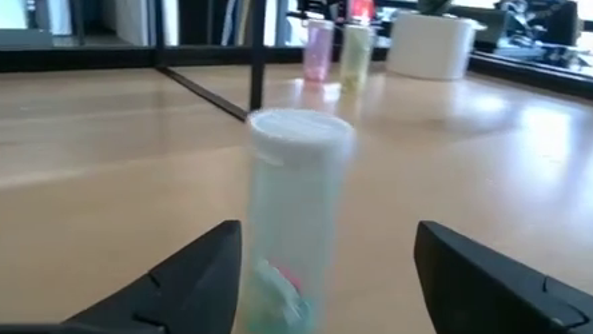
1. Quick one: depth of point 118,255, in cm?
It's about 15.2cm away.
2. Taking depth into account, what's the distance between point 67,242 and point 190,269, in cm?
Around 10.2cm.
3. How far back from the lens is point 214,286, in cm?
That's 8.1cm.
